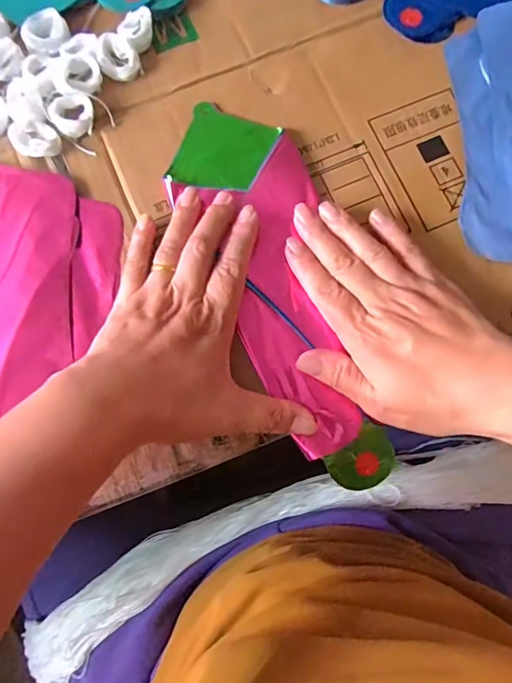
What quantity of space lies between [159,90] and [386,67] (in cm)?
16.2

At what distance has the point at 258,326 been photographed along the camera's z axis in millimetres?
298

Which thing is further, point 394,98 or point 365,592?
point 394,98

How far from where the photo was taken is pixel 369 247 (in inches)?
11.27

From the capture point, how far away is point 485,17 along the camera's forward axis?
1.095ft

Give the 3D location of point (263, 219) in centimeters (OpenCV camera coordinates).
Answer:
(0.5, -8.0, 31.0)

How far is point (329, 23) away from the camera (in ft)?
1.119

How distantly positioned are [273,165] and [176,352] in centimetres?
14.8

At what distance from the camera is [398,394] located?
10.09 inches

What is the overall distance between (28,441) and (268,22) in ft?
1.078

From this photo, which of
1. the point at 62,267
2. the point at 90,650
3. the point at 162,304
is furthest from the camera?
the point at 90,650

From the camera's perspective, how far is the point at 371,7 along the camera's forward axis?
0.341 metres

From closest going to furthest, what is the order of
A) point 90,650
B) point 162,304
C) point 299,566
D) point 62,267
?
point 162,304 → point 62,267 → point 299,566 → point 90,650

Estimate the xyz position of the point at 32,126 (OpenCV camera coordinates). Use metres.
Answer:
(-0.151, -0.146, 0.318)

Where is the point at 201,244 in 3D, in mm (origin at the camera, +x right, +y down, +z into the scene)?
(-33, -58, 283)

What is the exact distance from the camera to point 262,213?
1.018 feet

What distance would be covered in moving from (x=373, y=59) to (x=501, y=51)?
89 millimetres

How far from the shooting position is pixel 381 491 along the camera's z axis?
431 mm

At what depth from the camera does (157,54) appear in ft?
1.119

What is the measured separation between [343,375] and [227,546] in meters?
0.239

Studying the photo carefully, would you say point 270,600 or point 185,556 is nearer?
point 270,600

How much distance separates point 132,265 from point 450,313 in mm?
189

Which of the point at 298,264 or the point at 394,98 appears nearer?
the point at 298,264
